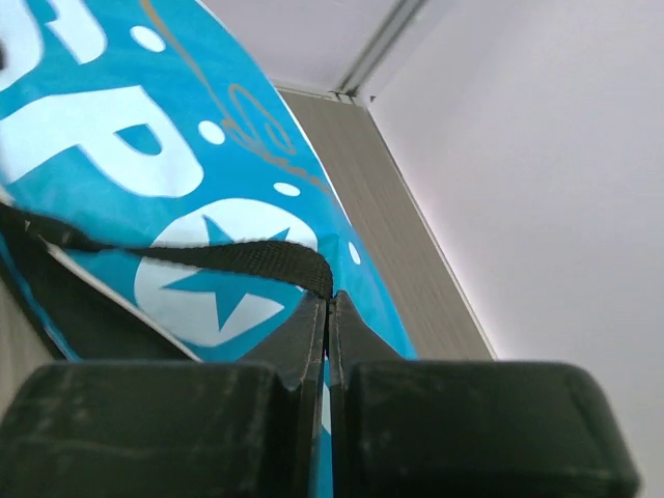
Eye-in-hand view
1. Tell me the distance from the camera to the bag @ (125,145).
Approximately 22.0 centimetres.
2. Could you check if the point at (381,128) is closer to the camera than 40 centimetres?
No.
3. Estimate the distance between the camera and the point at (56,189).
Approximately 18.8 centimetres.
